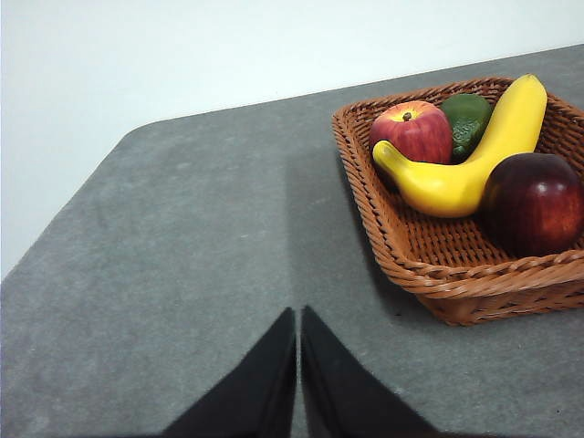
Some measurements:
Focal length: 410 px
How much further from the lens than point <435, 191> is point <367, 36>?
About 37.1 cm.
How much further from the lens than point <255, 349> is point <217, 140>?
About 49.7 cm.
How much further from the lens than point <504, 361> is point <46, 272>?
About 14.6 cm.
How much is the distance from point <46, 272> to point <217, 140>?
About 29.3 cm.
the depth at point <261, 166>?
About 49.3 cm.
Please determine how far apart point <435, 191> and point <261, 166> are.
About 24.8 cm.
